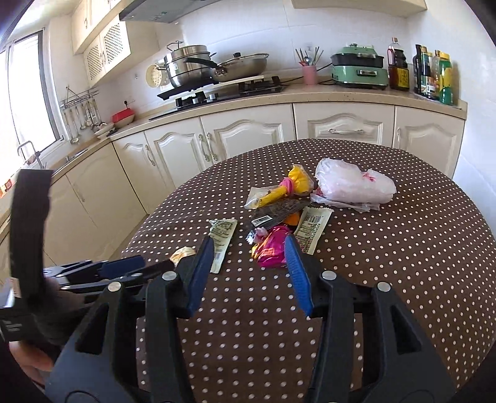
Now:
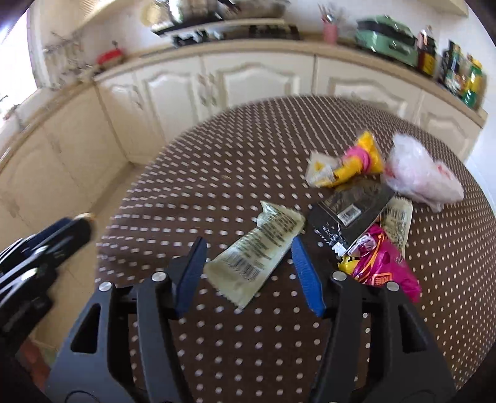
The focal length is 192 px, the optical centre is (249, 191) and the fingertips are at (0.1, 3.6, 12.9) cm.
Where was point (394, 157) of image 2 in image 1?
[317, 178]
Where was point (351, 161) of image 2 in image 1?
[278, 188]
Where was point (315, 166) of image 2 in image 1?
[250, 195]
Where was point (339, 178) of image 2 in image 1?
[263, 200]
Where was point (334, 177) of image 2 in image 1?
[259, 200]
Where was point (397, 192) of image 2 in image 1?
[314, 203]
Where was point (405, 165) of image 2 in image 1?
[322, 181]
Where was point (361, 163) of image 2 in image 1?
[285, 188]
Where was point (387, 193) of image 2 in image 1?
[302, 205]
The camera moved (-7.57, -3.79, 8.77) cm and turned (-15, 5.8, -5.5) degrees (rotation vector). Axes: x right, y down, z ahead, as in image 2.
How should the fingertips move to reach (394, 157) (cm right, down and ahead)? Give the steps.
Match in image 1: (317, 178)
Lens distortion: too large to triangulate
Depth by eye ≈ 14.7 cm
Right of the camera ≈ 14.4 cm
Down from the camera ≈ -3.3 cm
From the fingertips = (right, down, depth) − fingertips = (14.4, -3.3, 14.7) − (0.1, 3.6, 12.9) = (14.3, -6.9, 1.8) cm
Would the fingertips close on that exact spot? no
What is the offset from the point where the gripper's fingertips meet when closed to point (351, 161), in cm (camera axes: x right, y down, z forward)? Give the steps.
Match in image 1: (278, 188)
Lens distortion: too large to triangulate
Depth by eye ≈ 14.9 cm
Right of the camera ≈ 8.9 cm
Down from the camera ≈ -2.5 cm
From the fingertips = (right, down, depth) − fingertips = (8.9, -2.5, 14.9) − (0.1, 3.6, 12.9) = (8.8, -6.1, 2.0) cm
Would the fingertips close on that exact spot? no
